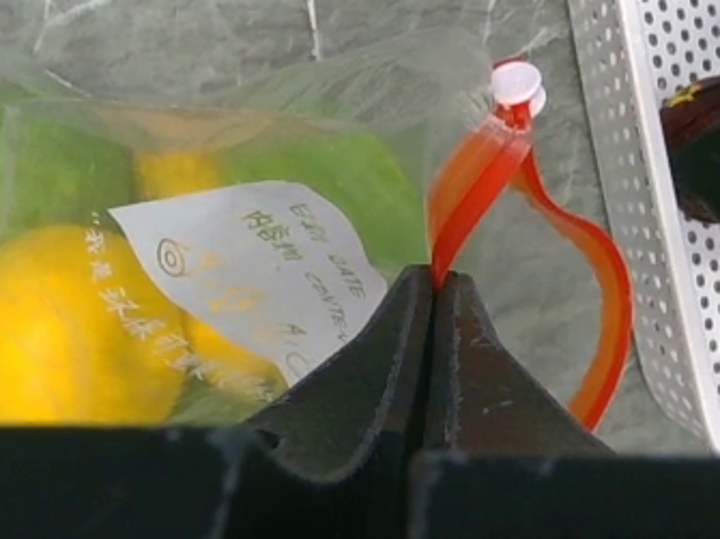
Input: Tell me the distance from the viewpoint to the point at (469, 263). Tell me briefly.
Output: It's 40.5 cm away.
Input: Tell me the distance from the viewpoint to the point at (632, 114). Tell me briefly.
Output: It's 34.9 cm away.
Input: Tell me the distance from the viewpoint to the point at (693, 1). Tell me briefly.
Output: It's 43.3 cm away.
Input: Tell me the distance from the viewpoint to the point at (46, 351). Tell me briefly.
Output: It's 25.8 cm away.
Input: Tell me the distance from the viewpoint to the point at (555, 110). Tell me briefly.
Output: It's 41.5 cm away.
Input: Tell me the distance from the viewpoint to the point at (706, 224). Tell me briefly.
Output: It's 43.2 cm away.
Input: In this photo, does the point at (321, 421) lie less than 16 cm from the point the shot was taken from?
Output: Yes
